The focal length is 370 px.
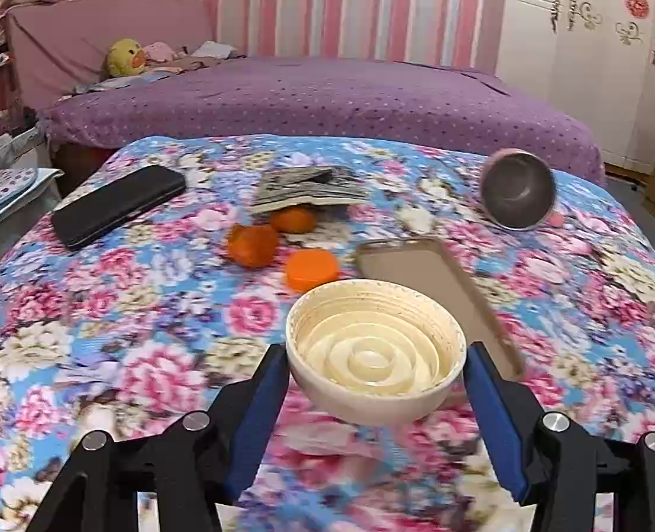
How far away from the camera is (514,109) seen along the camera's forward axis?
37.74 inches

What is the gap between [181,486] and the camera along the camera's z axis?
0.177 feet

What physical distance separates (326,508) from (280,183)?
0.265 m

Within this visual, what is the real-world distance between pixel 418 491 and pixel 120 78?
6.413 feet

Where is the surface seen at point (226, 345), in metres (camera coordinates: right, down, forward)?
(-0.060, 0.046, 0.208)

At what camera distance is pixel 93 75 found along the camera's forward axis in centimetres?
139.3

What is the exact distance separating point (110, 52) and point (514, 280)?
6.768ft

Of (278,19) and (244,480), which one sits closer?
(244,480)

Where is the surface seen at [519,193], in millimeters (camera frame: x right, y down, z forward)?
(196, -76, 335)

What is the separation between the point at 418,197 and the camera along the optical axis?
1.161 ft

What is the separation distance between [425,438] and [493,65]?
2.505 m

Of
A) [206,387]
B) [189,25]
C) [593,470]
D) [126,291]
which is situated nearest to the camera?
[593,470]

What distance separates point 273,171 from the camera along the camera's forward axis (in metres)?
0.405

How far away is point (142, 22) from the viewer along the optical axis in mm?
1673

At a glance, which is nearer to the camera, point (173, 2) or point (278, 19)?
point (173, 2)

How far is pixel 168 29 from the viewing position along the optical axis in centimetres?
195.0

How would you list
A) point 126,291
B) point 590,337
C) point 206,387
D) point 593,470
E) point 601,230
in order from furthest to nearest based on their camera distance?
1. point 601,230
2. point 126,291
3. point 590,337
4. point 206,387
5. point 593,470

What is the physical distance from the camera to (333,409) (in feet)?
0.330

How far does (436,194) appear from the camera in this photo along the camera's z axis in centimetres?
37.2

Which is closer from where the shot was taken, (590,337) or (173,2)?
(590,337)

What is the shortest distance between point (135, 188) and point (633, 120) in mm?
2966

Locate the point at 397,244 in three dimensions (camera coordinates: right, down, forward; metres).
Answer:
(0.056, -0.017, 0.289)

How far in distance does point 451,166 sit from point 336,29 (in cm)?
265.1
